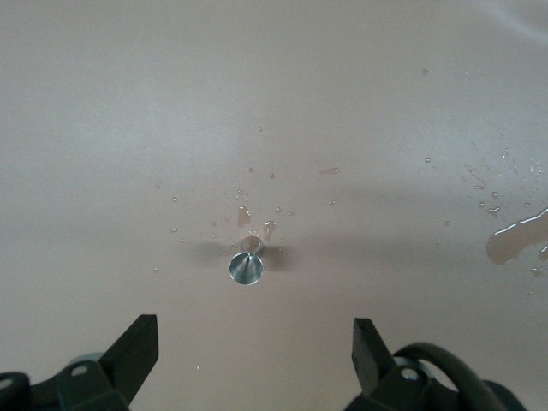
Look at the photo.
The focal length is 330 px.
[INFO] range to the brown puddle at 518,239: 57.6 centimeters.
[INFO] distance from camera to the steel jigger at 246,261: 47.5 centimeters.
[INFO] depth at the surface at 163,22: 52.8 centimeters.
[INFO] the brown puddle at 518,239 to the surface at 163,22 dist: 70.1 centimeters.
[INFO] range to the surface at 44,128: 55.4 centimeters.
